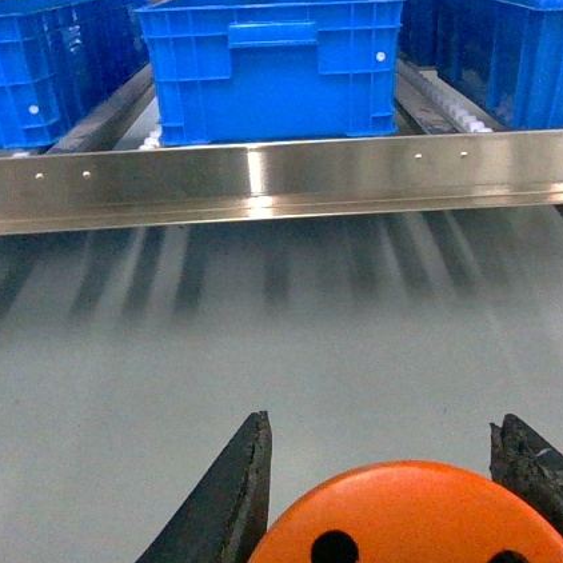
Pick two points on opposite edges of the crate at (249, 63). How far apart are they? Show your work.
Real size ~ 29.8 cm
Endpoints: (153, 68), (395, 57)
Apparent size = sqrt((395 - 153)**2 + (68 - 57)**2) = 242 px
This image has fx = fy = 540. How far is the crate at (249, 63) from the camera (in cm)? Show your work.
Distance from the camera = focal length * real size / apparent size = 540 * 29.8 / 242 = 66.5 cm
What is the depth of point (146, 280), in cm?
107.0
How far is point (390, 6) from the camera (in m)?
0.631
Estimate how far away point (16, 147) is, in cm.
73.1
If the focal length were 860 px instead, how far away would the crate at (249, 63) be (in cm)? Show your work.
Distance from the camera = focal length * real size / apparent size = 860 * 29.8 / 242 = 105.9 cm
